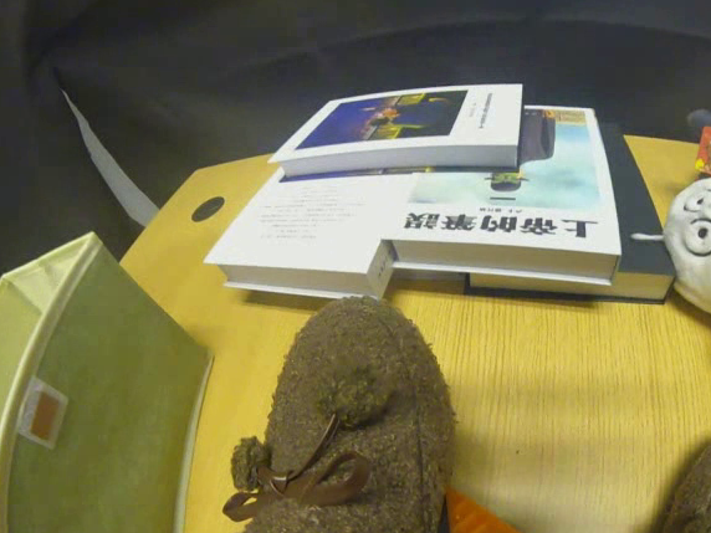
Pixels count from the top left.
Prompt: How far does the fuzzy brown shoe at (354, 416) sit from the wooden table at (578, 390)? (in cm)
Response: 19.1

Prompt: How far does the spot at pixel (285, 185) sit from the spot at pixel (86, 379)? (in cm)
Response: 27.8

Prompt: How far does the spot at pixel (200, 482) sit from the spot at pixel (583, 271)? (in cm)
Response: 34.5

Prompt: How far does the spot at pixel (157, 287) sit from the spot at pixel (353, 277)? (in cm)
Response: 34.1

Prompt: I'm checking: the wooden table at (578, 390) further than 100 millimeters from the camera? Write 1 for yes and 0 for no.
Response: 1

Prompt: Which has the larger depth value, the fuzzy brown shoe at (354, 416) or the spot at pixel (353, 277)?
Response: spot at pixel (353, 277)

